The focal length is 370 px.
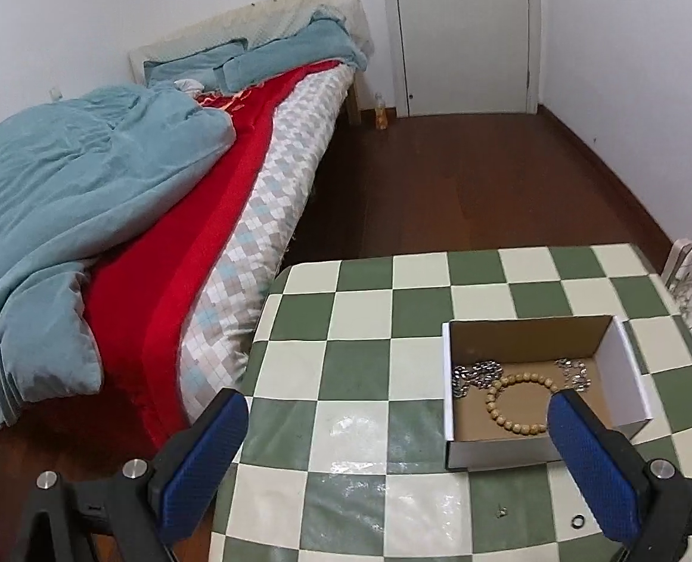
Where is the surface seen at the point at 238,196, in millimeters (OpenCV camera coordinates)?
(-207, -157, 662)

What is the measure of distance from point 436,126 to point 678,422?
2027mm

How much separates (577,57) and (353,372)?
187.4 centimetres

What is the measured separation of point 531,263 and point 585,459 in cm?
43.1

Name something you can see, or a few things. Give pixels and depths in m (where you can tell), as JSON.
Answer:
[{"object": "box", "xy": [530, 333], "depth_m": 0.317}, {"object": "bead bracelet", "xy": [518, 379]}]

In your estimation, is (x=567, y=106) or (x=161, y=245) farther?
(x=567, y=106)

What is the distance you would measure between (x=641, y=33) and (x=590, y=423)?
4.900 ft

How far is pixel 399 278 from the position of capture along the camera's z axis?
0.476m

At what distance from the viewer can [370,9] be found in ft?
5.463

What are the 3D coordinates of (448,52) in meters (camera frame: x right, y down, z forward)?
(0.560, -1.362, 1.798)

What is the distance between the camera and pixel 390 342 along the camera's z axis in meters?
0.406

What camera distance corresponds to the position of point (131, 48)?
1.811 meters

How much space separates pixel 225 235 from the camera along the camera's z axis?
0.581m

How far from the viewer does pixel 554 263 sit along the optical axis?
44.2cm

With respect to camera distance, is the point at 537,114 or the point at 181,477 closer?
the point at 181,477

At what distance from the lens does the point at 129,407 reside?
440 millimetres

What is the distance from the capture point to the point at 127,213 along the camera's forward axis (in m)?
0.562

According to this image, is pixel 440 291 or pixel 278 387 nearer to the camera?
pixel 278 387
